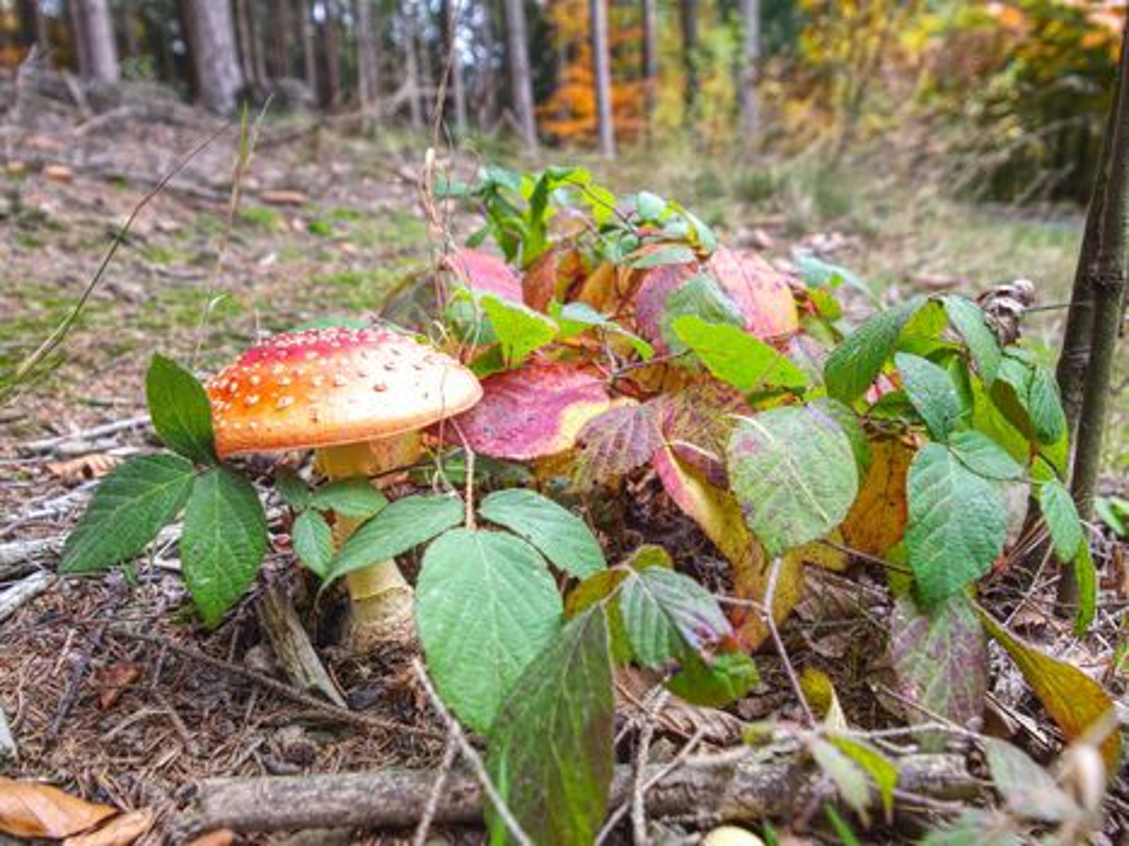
1. Where along the depth axis is the dead log at x=460, y=798, counting from the camera? Reply in plain English.
Maybe 35.2 cm.
2. How far is the red leaf at x=533, y=412 from where the picture was taken? Reply in plain English.
That's 41.4 cm.
3. Would you say the green leaf at x=482, y=617 is behind the point at x=351, y=371, depth-wise, from the camera's view?
Nope
